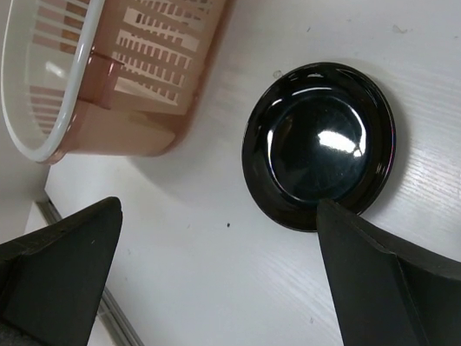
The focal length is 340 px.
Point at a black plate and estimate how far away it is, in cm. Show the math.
Position in the image: (320, 134)
Edges: (244, 174), (392, 115)
Size in pixels = √((392 - 244)² + (174 - 115)²) = 159 px
Actual size ≈ 14.7 cm
Distance from the camera = focal length × actual size / size in pixels = 340 × 14.7 / 159 = 31.4 cm
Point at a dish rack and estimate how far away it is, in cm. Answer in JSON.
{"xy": [104, 64], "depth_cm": 30.8}
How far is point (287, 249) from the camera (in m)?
0.321
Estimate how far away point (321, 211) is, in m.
0.141
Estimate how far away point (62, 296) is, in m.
0.099
